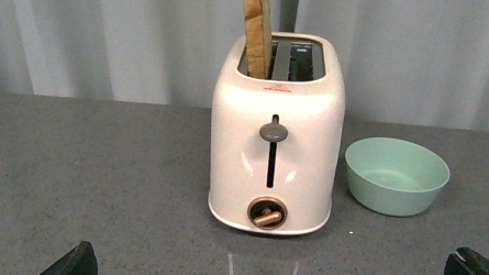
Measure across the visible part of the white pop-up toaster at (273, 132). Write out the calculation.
Actual size ≈ 12.0 cm
Endpoints: (211, 126), (340, 139)
Size in the image = √((340 - 211)² + (139 - 126)²) = 130 px
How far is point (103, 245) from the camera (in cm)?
45.2
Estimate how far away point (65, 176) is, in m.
0.565
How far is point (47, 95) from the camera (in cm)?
79.4
